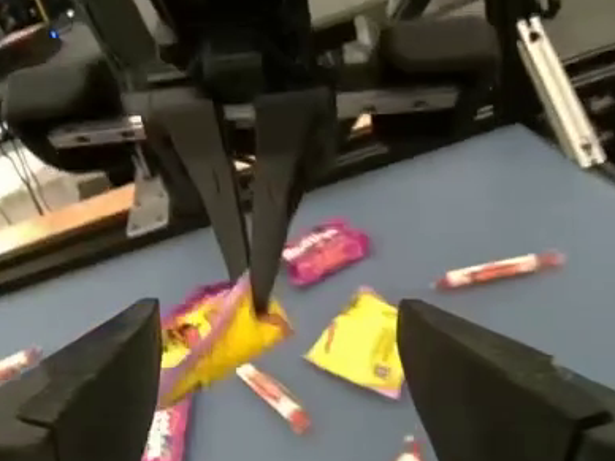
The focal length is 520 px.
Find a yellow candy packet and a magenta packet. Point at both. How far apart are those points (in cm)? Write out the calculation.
Yellow candy packet: pixel (354, 352), depth: about 35.8 cm
Magenta packet: pixel (333, 247), depth: about 46.9 cm
Difference in the image plane: about 7.1 cm
Depth difference = 46.9 - 35.8 = 11.1 cm
Total distance = sqrt(difference in the image plane^2 + depth difference^2) = sqrt(7.1^2 + 11.1^2) = 13.2 cm
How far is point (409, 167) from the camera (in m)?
0.543
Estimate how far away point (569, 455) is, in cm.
6.2
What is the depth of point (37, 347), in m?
0.508
